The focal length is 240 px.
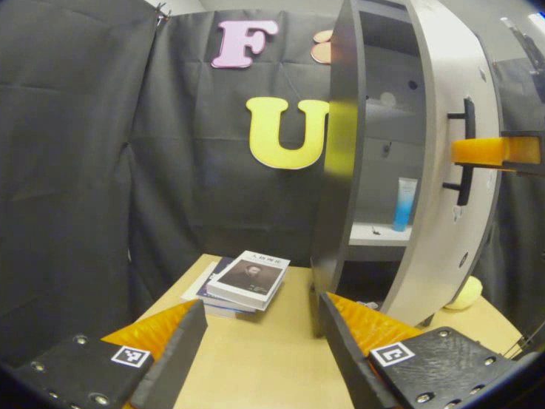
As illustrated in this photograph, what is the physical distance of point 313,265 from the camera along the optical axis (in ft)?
2.361

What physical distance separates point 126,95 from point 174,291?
0.900 metres

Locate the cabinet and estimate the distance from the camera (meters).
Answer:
(344, 154), 0.477 meters

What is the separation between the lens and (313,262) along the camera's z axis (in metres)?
0.725

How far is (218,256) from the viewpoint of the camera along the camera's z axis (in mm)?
1005

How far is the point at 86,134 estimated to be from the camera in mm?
622

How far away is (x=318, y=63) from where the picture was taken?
2.688 feet

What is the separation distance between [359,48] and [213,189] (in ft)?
2.534

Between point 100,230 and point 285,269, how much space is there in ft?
2.306

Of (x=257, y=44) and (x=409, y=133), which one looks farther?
(x=257, y=44)

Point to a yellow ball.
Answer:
(468, 293)

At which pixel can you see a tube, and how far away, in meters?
[404, 204], 0.489 meters

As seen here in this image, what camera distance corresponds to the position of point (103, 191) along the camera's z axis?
0.732 meters

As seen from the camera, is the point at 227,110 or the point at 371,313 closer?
the point at 371,313

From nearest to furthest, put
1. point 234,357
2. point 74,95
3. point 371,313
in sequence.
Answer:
point 371,313 → point 234,357 → point 74,95

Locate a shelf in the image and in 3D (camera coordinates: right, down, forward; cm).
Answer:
(376, 234), at (22.4, 7.7, 47.1)

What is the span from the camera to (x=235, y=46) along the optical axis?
817 mm

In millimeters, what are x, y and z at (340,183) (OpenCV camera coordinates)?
(149, -52, 500)

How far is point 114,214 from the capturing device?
2.599 ft

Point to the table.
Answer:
(262, 376)

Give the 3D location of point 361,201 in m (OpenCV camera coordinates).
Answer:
(0.282, -0.007, 0.712)

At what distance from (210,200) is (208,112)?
1.352 ft
